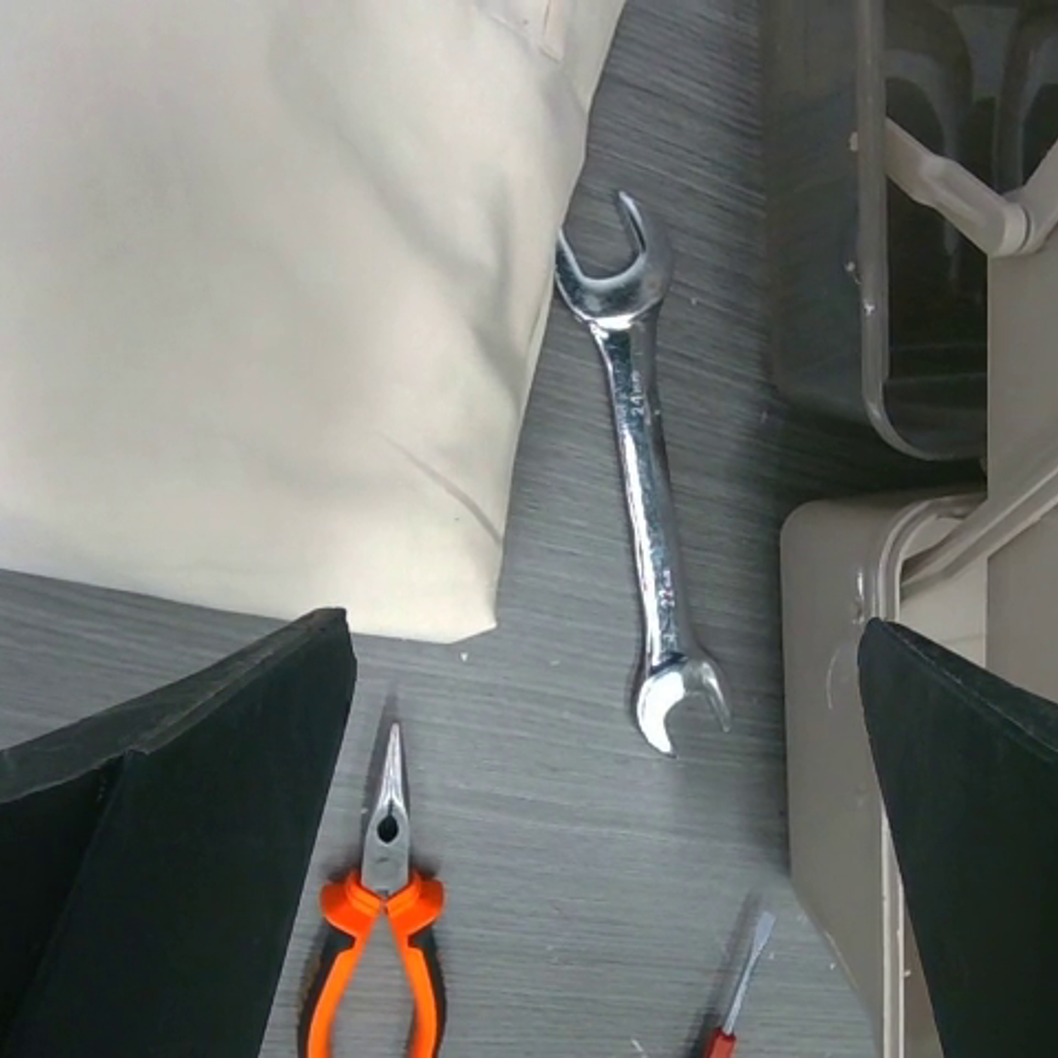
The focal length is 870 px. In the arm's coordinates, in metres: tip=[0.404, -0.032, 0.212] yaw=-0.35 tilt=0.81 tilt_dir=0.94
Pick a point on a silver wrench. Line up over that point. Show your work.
Silver wrench: at (620, 307)
Spot straight below the gripper: (478, 531)
Gap right in the picture ≈ 0.057 m
Gap up in the picture ≈ 0.083 m
Picture right, in the arm's axes = (cos(yaw), sin(yaw)) = (cos(-0.35), sin(-0.35)) = (0.939, -0.343)
Picture up, in the arm's axes = (-sin(yaw), cos(yaw)) = (0.343, 0.939)
Move = gap right * picture right + gap up * picture up = 0.057 * (0.939, -0.343) + 0.083 * (0.343, 0.939) = (0.082, 0.058) m
Target = tip + move = (0.404, -0.032) + (0.082, 0.058) = (0.486, 0.026) m
Distance to move = sqrt(0.082^2 + 0.058^2) = 0.100 m
Lined up to begin with (within 0.02 m)? 0.100 >= 0.02, so no
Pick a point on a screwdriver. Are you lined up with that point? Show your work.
Screwdriver: at (757, 946)
Spot straight below the gripper: (478, 531)
Gap right in the picture ≈ 0.133 m
Gap up in the picture ≈ -0.201 m
Picture right, in the arm's axes = (cos(yaw), sin(yaw)) = (cos(-0.35), sin(-0.35)) = (0.939, -0.343)
Picture up, in the arm's axes = (-sin(yaw), cos(yaw)) = (0.343, 0.939)
Move = gap right * picture right + gap up * picture up = 0.133 * (0.939, -0.343) + (-0.201) * (0.343, 0.939) = (0.056, -0.234) m
Target = tip + move = (0.404, -0.032) + (0.056, -0.234) = (0.460, -0.266) m
Distance to move = sqrt(0.056^2 + (-0.234)^2) = 0.241 m
Lined up (within 0.02 m)? 0.241 >= 0.02, so no
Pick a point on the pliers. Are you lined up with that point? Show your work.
Pliers: at (389, 887)
Spot straight below the gripper: (478, 531)
Gap right in the picture ≈ -0.032 m
Gap up in the picture ≈ -0.139 m
Picture right, in the arm's axes = (cos(yaw), sin(yaw)) = (cos(-0.35), sin(-0.35)) = (0.939, -0.343)
Picture up, in the arm's axes = (-sin(yaw), cos(yaw)) = (0.343, 0.939)
Move = gap right * picture right + gap up * picture up = -0.032 * (0.939, -0.343) + (-0.139) * (0.343, 0.939) = (-0.078, -0.120) m
Target = tip + move = (0.404, -0.032) + (-0.078, -0.120) = (0.326, -0.152) m
Distance to move = sqrt((-0.078)^2 + (-0.120)^2) = 0.143 m
Lined up (within 0.02 m)? 0.143 >= 0.02, so no
